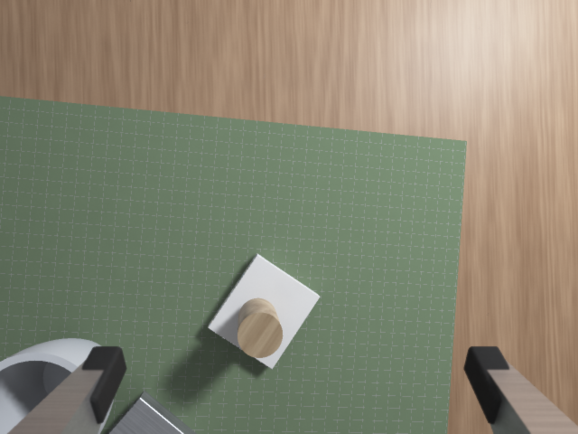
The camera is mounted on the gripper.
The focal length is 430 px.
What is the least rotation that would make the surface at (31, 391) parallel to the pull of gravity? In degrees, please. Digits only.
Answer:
15
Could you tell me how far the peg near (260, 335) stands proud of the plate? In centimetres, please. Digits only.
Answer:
5.3
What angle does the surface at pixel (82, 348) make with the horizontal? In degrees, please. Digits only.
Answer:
83
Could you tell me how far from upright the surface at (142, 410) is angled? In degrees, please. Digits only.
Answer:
90
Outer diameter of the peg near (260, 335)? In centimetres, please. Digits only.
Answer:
3.1
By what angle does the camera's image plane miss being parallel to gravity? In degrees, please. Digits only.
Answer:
84
